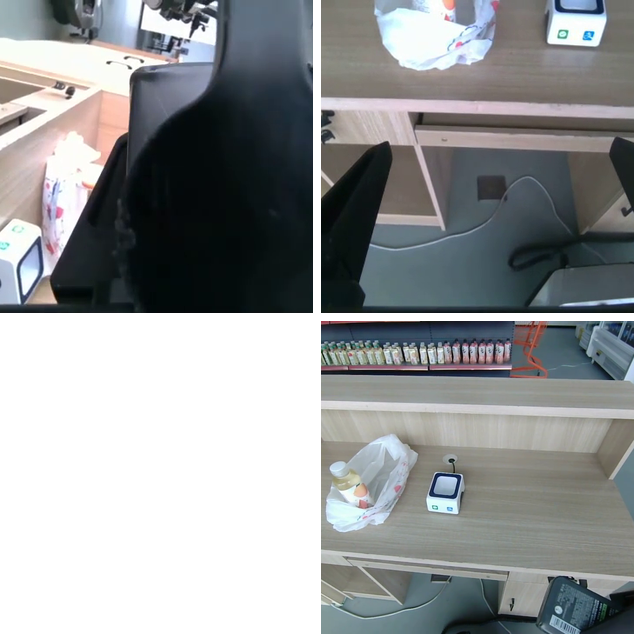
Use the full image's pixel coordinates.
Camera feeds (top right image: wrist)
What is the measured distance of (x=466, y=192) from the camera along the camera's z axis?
117.8 centimetres

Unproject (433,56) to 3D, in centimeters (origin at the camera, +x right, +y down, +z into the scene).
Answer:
(-7.3, -16.4, 48.1)

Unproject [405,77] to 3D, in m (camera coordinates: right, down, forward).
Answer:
(-0.124, -0.134, 0.502)

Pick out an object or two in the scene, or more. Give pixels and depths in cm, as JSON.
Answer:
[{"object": "drawer lip", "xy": [542, 137], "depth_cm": 56.9}]

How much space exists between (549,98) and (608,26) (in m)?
0.256

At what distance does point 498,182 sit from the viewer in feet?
3.922

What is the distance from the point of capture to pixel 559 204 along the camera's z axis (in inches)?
45.34

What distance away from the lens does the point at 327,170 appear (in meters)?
0.765

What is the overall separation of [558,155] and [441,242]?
616 mm

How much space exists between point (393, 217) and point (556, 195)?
0.631 metres

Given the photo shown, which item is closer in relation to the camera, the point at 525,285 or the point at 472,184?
the point at 525,285

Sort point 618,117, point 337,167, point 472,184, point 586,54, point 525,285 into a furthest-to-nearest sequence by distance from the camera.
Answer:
1. point 472,184
2. point 525,285
3. point 337,167
4. point 586,54
5. point 618,117

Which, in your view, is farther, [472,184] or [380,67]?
[472,184]

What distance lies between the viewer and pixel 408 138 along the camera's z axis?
0.589 m

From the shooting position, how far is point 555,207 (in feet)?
3.754

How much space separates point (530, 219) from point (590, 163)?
0.309 meters

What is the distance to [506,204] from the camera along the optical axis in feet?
3.770

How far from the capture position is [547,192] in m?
1.179
